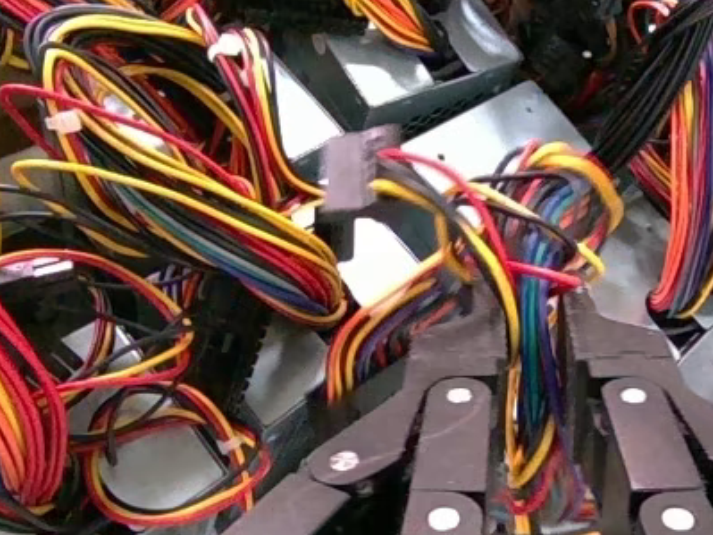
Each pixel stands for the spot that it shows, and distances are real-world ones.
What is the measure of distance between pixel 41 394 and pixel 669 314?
0.732 feet

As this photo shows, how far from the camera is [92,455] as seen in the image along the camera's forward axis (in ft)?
0.740

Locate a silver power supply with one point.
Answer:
(515, 135)

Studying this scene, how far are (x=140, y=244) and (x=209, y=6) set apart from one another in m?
0.117

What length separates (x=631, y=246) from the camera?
12.40 inches

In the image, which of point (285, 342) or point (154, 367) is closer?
point (154, 367)

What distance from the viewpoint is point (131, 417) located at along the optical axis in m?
0.236

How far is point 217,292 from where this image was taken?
0.221m

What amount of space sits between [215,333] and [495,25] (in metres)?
0.200

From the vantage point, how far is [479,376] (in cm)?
12.0

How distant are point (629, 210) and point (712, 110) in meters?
0.066

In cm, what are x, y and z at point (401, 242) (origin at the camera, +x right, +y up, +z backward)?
(1.7, 0.9, -28.4)

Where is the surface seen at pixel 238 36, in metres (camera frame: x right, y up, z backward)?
(-0.031, 0.063, -0.223)

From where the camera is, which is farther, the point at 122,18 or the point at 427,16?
the point at 427,16

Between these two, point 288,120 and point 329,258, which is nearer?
point 329,258

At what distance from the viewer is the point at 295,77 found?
1.018 ft

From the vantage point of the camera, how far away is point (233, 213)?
7.80 inches

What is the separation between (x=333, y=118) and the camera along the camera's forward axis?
30.1cm
